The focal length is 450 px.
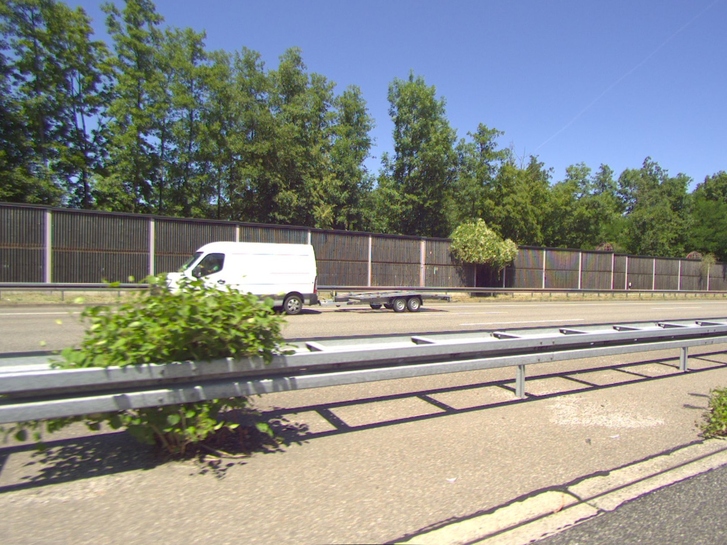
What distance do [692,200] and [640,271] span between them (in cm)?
2000

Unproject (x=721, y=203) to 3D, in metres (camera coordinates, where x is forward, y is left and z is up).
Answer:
(50.18, -40.77, 7.53)

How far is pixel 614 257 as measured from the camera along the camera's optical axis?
41.2m

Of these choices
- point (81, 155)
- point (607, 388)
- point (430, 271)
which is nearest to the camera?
point (607, 388)

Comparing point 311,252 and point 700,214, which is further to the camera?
point 700,214

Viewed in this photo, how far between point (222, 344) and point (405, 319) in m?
10.6

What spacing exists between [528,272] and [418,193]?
449 inches

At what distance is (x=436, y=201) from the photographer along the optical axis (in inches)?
1218

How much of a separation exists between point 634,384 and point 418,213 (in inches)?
1015

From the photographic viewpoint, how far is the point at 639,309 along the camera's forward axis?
2096 cm

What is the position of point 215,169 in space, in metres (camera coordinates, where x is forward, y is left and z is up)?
(28.63, 9.37, 6.26)

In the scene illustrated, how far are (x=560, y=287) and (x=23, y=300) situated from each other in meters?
32.1

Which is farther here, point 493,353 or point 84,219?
point 84,219

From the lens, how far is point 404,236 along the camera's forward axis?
94.1 ft

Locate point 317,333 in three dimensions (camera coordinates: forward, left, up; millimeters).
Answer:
(4600, 466, -600)

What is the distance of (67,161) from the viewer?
22.9 metres

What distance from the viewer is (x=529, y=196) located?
3758cm

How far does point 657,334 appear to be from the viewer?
6617mm

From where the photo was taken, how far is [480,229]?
30051 mm

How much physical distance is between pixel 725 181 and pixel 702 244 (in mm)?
9604

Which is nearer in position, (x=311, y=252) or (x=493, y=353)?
(x=493, y=353)

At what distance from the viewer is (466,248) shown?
2931 cm

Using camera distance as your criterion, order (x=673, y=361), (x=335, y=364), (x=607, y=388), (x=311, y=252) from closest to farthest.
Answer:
(x=335, y=364) → (x=607, y=388) → (x=673, y=361) → (x=311, y=252)
